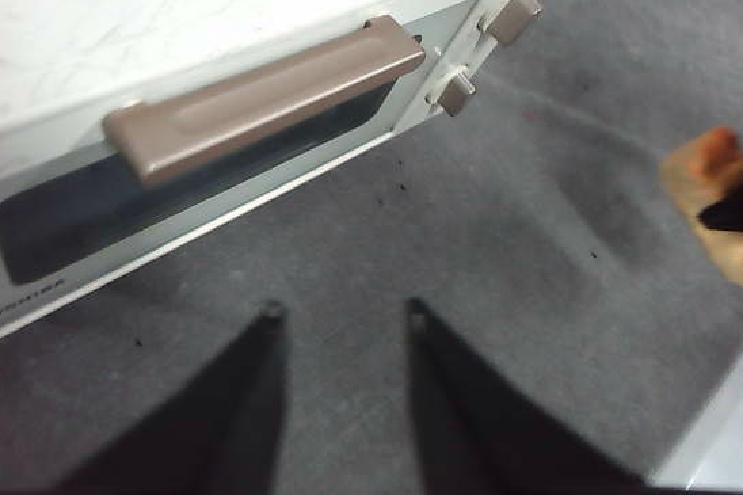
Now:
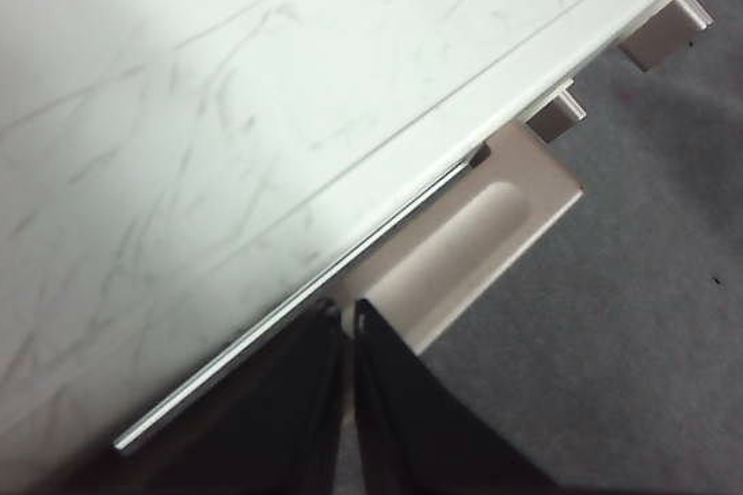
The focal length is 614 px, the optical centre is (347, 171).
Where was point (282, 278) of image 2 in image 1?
[242, 35]
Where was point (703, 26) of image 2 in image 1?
[534, 12]
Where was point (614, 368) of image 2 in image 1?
[501, 302]
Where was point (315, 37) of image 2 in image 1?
out of view
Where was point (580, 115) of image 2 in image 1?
[472, 92]
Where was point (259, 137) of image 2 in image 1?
out of view
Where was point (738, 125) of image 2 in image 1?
[619, 149]
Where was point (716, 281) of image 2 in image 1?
[592, 254]
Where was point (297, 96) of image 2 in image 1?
out of view
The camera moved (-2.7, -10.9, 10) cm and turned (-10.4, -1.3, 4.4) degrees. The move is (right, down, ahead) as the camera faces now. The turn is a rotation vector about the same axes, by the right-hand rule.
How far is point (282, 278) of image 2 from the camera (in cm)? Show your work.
Same point in image 1: (242, 35)
Lens distortion: small
With the camera's turn undone = (242, 35) rotated by (10.4, 1.3, -4.4) degrees = (236, -79)
Disparity in y = -79 − 278 = -357 px
Pixels from centre = -79 − 171 = -250 px
Depth = (focal length × move down − pixels from centre × move ahead) / disparity = (614 × (-10.9) − (-250) × 10) / (-357) = (-6692.6 − (-2500)) / (-357) = -4192.6 / (-357) = 11.7 cm
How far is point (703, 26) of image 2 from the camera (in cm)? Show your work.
Same point in image 1: (534, 12)
Lens distortion: small
With the camera's turn undone = (534, 12) rotated by (10.4, 1.3, -4.4) degrees = (545, -132)
Disparity in x = 545 − 703 = -158 px
Pixels from centre = 545 − 347 = 198 px
Depth = (focal length × move right − pixels from centre × move ahead) / disparity = (614 × (-2.7) − 198 × 10) / (-158) = (-1657.8 − 1980) / (-158) = -3637.8 / (-158) = 23.0 cm
